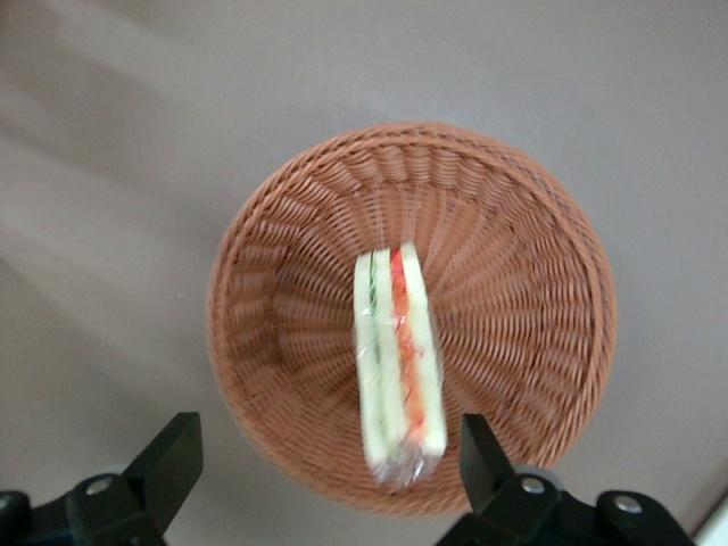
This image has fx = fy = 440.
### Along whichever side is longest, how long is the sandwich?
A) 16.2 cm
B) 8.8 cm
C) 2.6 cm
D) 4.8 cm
A

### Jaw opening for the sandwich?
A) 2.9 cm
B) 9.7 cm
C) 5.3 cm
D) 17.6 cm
C

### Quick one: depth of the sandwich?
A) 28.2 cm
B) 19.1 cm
A

